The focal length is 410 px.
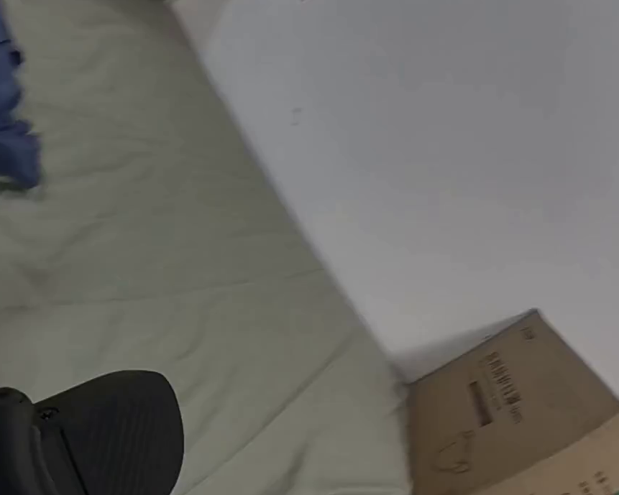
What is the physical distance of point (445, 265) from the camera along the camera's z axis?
47.67 inches

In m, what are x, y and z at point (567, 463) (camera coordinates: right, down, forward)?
(0.484, 0.470, 0.654)

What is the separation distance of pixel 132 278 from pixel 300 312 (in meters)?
0.45

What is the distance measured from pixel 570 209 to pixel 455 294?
1.498 feet

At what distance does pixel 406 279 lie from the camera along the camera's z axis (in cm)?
124.3

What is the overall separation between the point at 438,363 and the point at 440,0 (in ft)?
3.85

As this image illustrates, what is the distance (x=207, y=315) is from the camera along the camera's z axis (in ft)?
1.94

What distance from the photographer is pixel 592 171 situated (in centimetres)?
104.3

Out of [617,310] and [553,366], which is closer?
[553,366]

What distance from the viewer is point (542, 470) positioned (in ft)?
2.19

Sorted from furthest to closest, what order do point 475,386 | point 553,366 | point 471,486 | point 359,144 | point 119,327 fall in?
point 359,144, point 475,386, point 553,366, point 471,486, point 119,327

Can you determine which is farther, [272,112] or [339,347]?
[272,112]

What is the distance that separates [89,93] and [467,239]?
105.6cm

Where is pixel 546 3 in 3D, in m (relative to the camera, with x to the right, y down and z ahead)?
(0.727, -0.766, 0.973)

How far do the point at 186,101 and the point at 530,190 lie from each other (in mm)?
1006

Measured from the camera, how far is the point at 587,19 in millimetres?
950

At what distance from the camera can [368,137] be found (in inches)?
46.52

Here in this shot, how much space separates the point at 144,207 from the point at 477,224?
0.95m

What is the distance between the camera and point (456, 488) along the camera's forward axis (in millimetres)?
765

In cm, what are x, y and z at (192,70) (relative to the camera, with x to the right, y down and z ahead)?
(-35.2, -48.1, 107.4)

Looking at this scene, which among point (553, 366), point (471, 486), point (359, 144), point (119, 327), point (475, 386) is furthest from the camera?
point (359, 144)

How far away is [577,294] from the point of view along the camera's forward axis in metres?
1.13

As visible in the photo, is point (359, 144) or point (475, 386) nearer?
point (475, 386)
